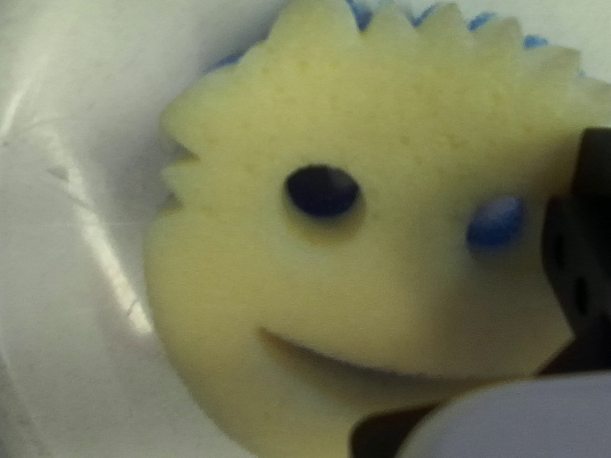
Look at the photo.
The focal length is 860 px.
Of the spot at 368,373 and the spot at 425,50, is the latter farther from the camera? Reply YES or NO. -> NO
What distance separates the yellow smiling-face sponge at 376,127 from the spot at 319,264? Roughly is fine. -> 1 inch
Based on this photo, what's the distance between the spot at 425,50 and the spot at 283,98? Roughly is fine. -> 1 inch
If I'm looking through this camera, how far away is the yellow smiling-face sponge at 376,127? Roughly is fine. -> 6 inches
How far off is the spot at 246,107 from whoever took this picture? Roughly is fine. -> 6 inches
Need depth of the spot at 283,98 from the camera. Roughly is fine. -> 6 inches
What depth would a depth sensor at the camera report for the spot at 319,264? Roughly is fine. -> 7 inches
